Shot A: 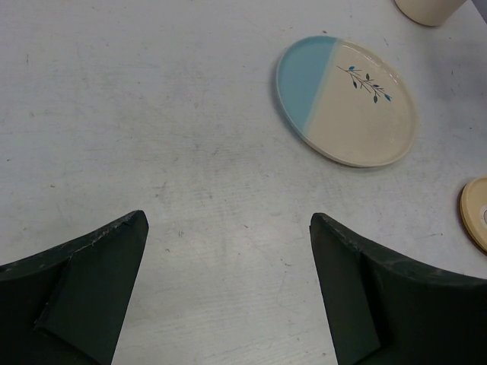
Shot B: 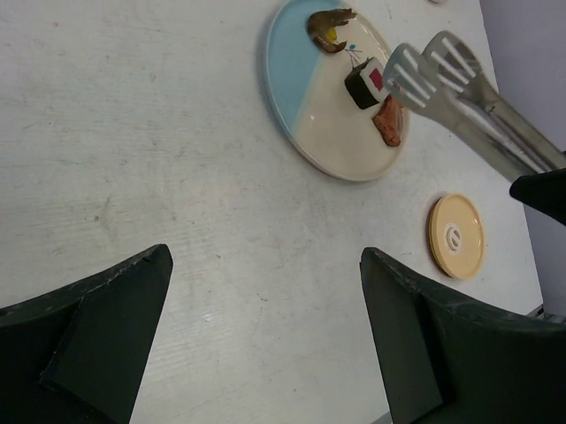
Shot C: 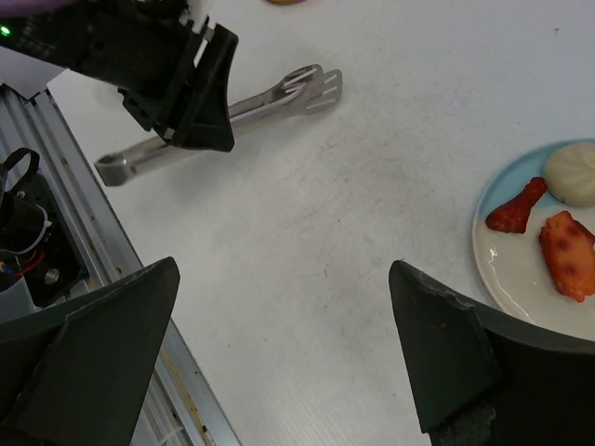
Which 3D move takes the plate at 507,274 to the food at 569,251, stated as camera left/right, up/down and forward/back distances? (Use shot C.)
right: 33 mm, up: 22 mm, back: 30 mm
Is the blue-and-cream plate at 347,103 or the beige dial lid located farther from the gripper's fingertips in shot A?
the beige dial lid
